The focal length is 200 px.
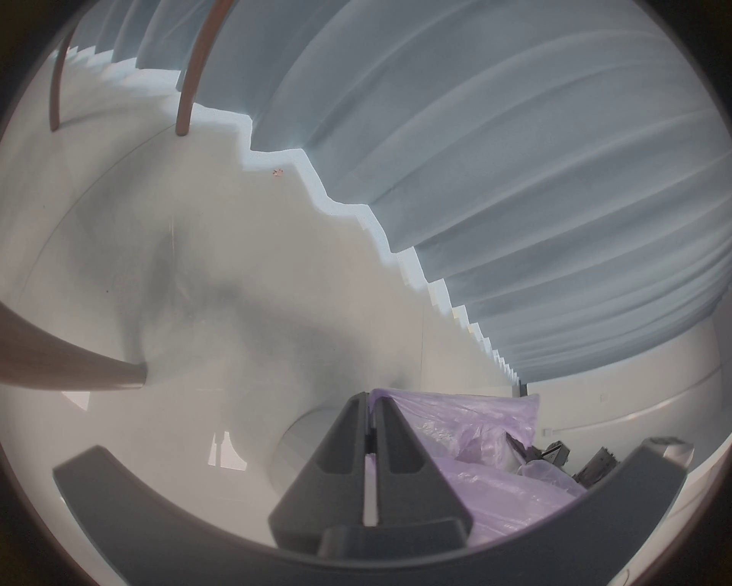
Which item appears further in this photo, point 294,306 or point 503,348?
point 503,348

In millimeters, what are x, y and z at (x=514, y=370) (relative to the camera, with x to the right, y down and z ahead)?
(1320, 684, 1438)

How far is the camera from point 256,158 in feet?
1.111

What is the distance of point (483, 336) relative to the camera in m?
1.015

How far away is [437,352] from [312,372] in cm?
45.5

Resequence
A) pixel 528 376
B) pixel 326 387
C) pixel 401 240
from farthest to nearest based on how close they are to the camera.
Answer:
pixel 528 376 → pixel 401 240 → pixel 326 387

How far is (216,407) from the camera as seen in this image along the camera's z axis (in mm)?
202

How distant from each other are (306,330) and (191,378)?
19.0cm

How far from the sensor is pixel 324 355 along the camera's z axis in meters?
0.341

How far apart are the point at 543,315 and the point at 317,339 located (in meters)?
0.995

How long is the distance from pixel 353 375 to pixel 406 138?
1.596 ft

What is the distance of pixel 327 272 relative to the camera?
0.395 metres

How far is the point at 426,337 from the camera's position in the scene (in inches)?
23.55

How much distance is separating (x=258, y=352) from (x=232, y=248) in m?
0.166

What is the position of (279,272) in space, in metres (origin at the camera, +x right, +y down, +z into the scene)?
(-0.148, -0.034, 0.322)

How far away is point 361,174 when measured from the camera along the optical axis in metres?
0.405

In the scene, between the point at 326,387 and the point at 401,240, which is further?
the point at 401,240

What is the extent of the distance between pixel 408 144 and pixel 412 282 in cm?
39.3

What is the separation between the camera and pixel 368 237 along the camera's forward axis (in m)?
0.521

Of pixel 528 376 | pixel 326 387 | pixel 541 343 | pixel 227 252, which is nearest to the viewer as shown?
pixel 227 252

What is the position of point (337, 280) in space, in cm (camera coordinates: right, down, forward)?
(-5.8, -2.5, 40.8)

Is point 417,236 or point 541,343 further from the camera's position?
point 541,343

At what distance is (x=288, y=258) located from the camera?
34.1 centimetres
